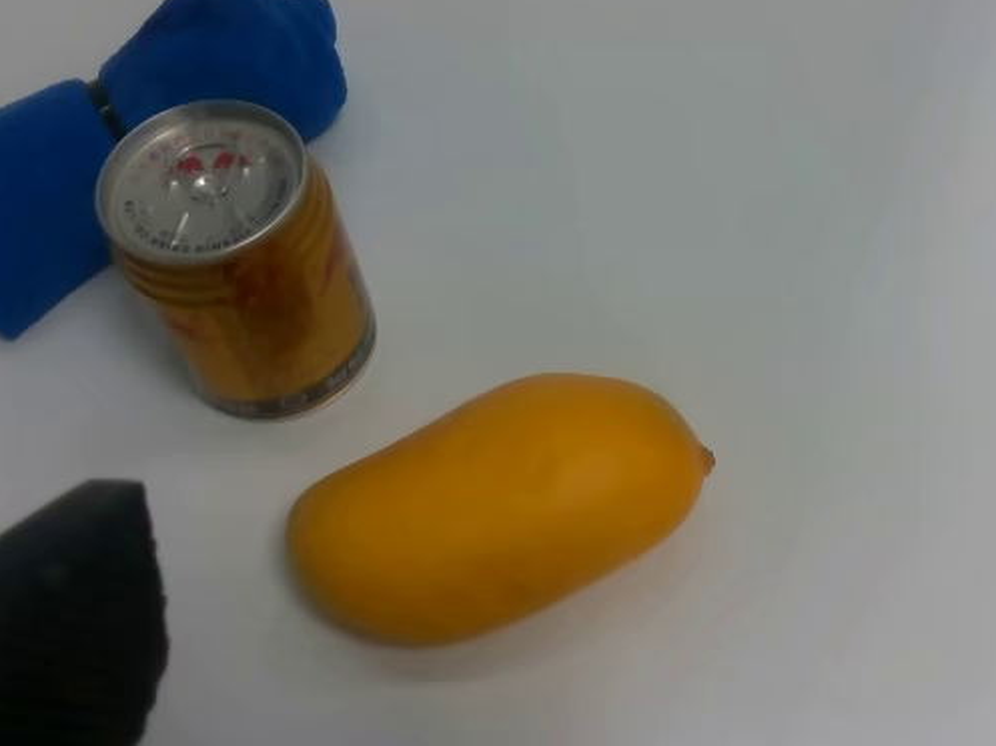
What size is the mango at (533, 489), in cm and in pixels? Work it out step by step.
Physical size ≈ 11.9 cm
Opposite edges: (318, 605), (677, 413)
Size in pixels = √((677 - 318)² + (605 - 413)²) = 407 px
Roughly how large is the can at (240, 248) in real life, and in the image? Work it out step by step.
Physical size ≈ 10.9 cm
Opposite edges: (156, 117), (334, 396)
Size in pixels = √((334 - 156)² + (396 - 117)²) = 331 px
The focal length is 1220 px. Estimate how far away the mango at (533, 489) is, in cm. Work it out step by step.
Distance from the camera = focal length · physical size / size in pixels = 1220 · 11.9 / 407 = 35.7 cm
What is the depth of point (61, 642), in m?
0.099
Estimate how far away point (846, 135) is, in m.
0.498
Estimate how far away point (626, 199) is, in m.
0.476
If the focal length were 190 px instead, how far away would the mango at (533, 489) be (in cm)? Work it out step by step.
Distance from the camera = focal length · physical size / size in pixels = 190 · 11.9 / 407 = 5.6 cm
